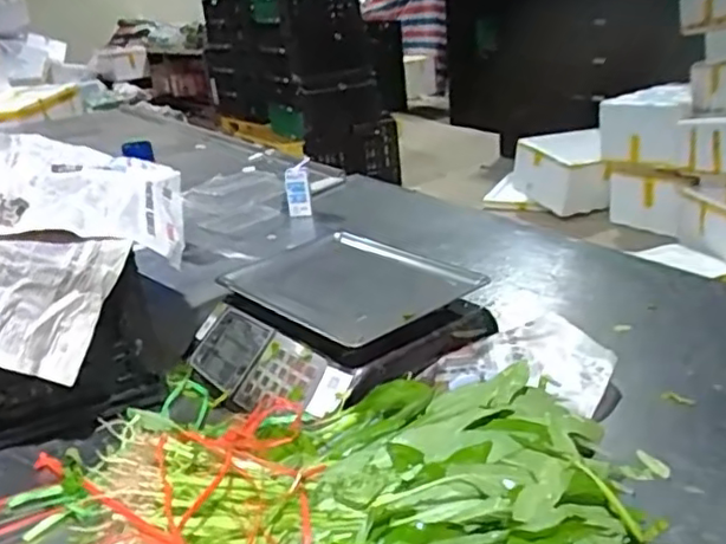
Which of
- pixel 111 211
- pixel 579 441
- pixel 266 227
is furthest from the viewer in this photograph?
pixel 266 227

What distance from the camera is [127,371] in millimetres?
938

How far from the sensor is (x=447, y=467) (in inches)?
25.19

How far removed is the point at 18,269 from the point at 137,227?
15.5 centimetres

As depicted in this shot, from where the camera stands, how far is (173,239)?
0.939 meters

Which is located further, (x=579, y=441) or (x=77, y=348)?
(x=77, y=348)

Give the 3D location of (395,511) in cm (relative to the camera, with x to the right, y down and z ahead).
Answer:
(2.8, 20.5, 60.2)

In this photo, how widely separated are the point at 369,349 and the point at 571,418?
0.772 feet

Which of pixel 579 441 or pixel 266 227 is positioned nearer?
pixel 579 441

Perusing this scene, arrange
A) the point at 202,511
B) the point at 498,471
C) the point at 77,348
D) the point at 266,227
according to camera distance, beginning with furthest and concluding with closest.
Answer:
the point at 266,227
the point at 77,348
the point at 498,471
the point at 202,511

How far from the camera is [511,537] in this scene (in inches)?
22.43

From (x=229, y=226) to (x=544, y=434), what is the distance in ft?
3.665

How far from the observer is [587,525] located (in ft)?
1.989

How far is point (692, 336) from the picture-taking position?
3.238 feet

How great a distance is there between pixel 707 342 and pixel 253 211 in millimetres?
1118

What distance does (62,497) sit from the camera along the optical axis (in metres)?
0.774

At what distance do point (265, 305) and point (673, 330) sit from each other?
58.7 centimetres

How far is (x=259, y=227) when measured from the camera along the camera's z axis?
167.0cm

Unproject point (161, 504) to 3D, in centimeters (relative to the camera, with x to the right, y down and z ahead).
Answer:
(-16.4, 18.9, 57.2)

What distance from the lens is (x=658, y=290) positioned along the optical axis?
3.819ft

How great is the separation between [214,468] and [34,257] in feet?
1.211

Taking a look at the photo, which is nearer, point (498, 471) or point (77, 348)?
point (498, 471)

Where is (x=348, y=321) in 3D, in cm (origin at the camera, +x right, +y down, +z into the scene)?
(-1.9, 6.2, 89.0)
